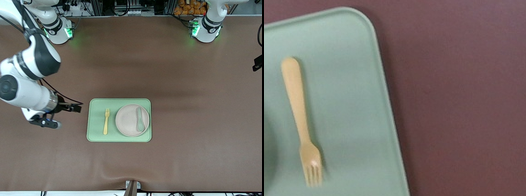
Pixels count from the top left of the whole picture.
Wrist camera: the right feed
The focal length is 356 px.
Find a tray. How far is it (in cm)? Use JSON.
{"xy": [358, 77], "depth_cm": 40.8}
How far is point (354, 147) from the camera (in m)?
0.43
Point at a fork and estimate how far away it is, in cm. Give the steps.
Position in the image: (301, 118)
Edges: (287, 58), (317, 185)
Span in the image = sqrt((317 - 287)^2 + (185 - 58)^2) = 130 px
Actual span ≈ 16.1 cm
Distance = focal length * actual span / span in the image = 356 * 16.1 / 130 = 44.1 cm
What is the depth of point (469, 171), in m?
0.42
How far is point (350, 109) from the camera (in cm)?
41.9
